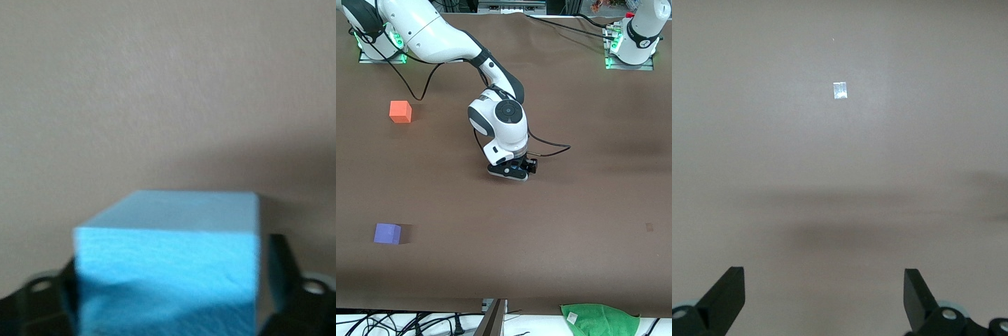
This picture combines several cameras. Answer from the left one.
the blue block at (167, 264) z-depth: 11.2 cm
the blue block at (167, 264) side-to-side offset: 0.5 cm left
